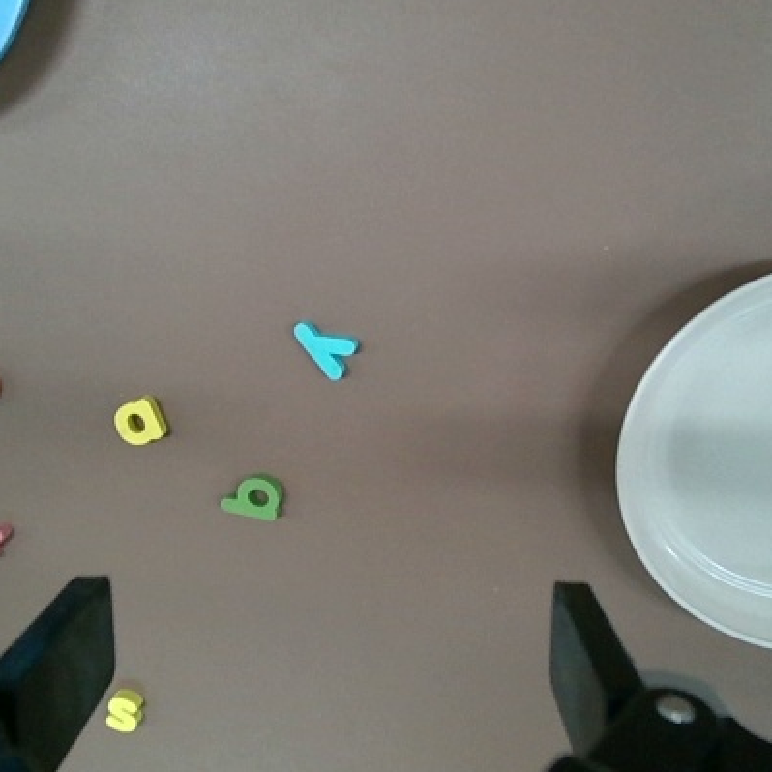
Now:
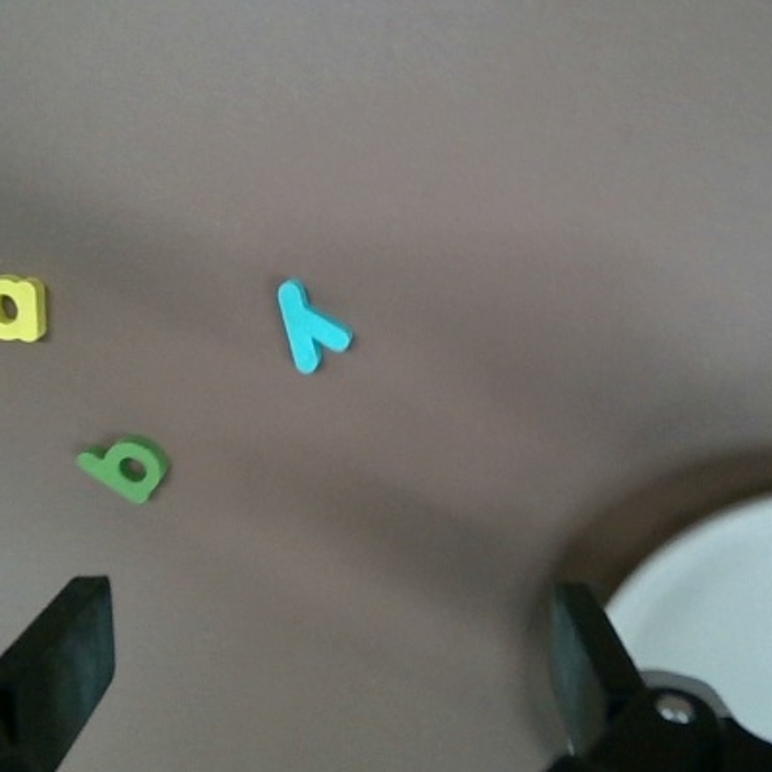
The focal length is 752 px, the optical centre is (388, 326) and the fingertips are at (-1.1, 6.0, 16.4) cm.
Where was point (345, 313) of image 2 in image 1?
[345, 327]
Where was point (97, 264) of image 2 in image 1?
[179, 369]
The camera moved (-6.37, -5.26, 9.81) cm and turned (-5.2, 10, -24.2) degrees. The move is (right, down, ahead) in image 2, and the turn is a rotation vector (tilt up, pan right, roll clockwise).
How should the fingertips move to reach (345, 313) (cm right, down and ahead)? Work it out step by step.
Same point in image 1: (345, 327)
Lens distortion: small
Without the rotation = (345, 327) rotated by (5.2, -10, 24.2) degrees = (232, 213)
Parallax in x = 232 - 345 = -113 px
Pixels from centre = 232 - 388 = -156 px
Depth = (focal length * move right - pixels from centre * move ahead) / parallax = (752 * (-6.37) - (-156) * 9.81) / (-113) = (-4790.24 - (-1530.36)) / (-113) = -3259.88 / (-113) = 28.8 cm
Right of the camera = (x - centre x) * depth / focal length = (345 - 388) * 28.8 / 752 = -1.6 cm
Down from the camera = (y - centre y) * depth / focal length = (313 - 326) * 28.8 / 752 = -0.5 cm
Offset = (right, down, depth) - fingertips = (-1.6, -0.5, 28.8) - (-1.1, 6.0, 16.4) = (-0.5, -6.5, 12.4) cm
Is that point where the fingertips would close? no
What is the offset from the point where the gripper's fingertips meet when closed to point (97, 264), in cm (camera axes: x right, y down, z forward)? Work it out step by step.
Same point in image 1: (179, 369)
Lens distortion: small
Without the rotation = (179, 369) rotated by (5.2, -10, 24.2) degrees = (47, 179)
Parallax in y = 179 - 264 = -85 px
Pixels from centre = 179 - 326 = -147 px
Depth = (focal length * move down - pixels from centre * move ahead) / parallax = (752 * (-5.26) - (-147) * 9.81) / (-85) = (-3955.52 - (-1442.07)) / (-85) = -2513.45 / (-85) = 29.6 cm
Right of the camera = (x - centre x) * depth / focal length = (97 - 388) * 29.6 / 752 = -11.5 cm
Down from the camera = (y - centre y) * depth / focal length = (264 - 326) * 29.6 / 752 = -2.4 cm
Offset = (right, down, depth) - fingertips = (-11.5, -2.4, 29.6) - (-1.1, 6.0, 16.4) = (-10.4, -8.4, 13.2) cm
Is that point where the fingertips would close? no
